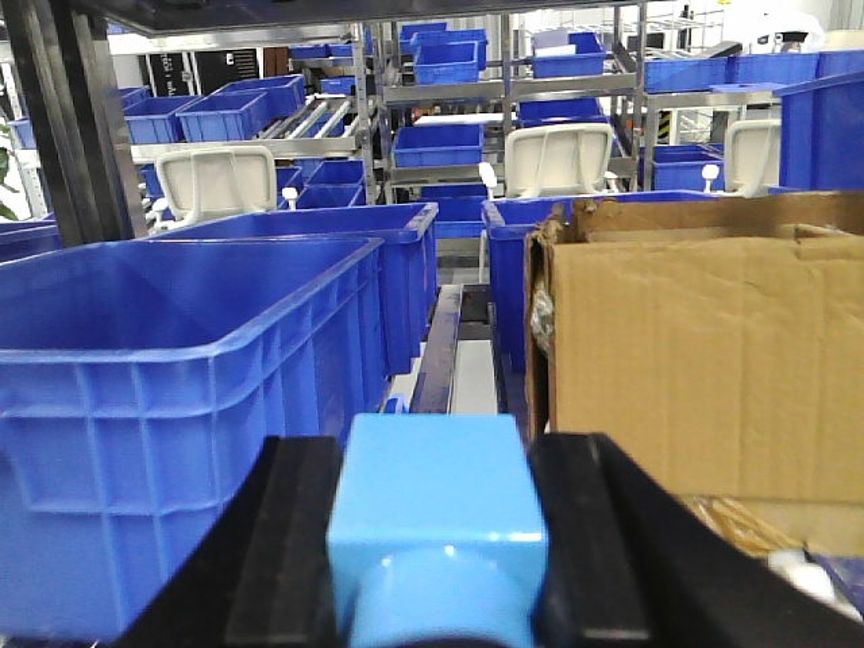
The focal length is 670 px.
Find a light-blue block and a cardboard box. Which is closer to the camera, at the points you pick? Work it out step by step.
Light-blue block: at (439, 540), depth ≈ 8.4 cm
Cardboard box: at (704, 323), depth ≈ 38.6 cm
Compare the depths: 8.4 < 38.6
Closer to the camera: light-blue block
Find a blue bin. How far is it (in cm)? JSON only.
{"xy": [154, 358], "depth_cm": 29.4}
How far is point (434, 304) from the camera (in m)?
1.004
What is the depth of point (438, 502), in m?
0.090
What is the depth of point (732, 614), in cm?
6.8
